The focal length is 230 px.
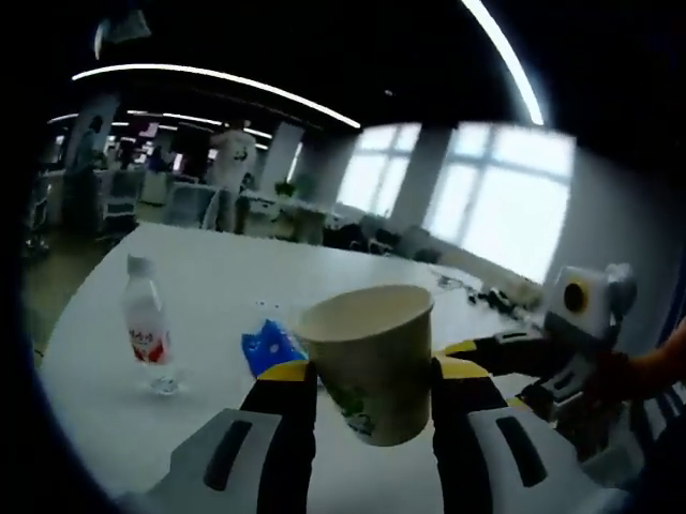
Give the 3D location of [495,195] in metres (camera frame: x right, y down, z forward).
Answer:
(1.481, -0.786, 2.236)

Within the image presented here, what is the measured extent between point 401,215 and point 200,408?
3285 millimetres

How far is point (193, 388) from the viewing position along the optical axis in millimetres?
194

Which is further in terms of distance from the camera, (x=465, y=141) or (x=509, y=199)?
(x=465, y=141)

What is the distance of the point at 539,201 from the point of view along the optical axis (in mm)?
1834

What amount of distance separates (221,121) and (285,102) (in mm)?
1622

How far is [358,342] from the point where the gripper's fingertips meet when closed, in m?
0.049

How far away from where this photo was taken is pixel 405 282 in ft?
3.322

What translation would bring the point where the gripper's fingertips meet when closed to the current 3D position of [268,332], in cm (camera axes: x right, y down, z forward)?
(-15.8, 6.1, 20.9)

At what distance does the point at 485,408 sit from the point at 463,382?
0.019 metres

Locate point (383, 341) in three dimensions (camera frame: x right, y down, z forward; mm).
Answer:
(6, 29, 81)

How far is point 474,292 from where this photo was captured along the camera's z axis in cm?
124.9

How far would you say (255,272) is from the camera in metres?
0.598

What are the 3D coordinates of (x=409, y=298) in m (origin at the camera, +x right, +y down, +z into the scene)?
(0.021, 0.017, 0.109)

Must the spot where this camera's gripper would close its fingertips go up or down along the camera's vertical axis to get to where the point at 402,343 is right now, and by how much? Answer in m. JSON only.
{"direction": "up", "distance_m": 0.019}

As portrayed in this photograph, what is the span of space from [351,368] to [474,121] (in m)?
3.380

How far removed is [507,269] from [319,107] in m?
3.867

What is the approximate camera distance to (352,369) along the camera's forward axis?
85 mm

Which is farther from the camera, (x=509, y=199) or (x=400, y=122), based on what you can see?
(x=400, y=122)

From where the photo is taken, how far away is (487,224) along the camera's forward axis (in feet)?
7.584

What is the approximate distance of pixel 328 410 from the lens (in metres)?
0.259

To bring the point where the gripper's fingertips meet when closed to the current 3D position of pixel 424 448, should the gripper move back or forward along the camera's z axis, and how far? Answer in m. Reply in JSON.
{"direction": "forward", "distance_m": 0.101}

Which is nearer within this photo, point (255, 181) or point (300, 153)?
point (255, 181)

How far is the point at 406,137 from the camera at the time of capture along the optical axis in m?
3.283

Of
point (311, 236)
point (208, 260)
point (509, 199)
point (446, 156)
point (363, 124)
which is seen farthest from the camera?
point (363, 124)

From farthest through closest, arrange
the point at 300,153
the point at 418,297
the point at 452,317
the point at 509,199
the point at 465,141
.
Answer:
the point at 300,153 > the point at 465,141 > the point at 509,199 > the point at 452,317 > the point at 418,297

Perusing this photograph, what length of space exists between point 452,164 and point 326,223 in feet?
6.384
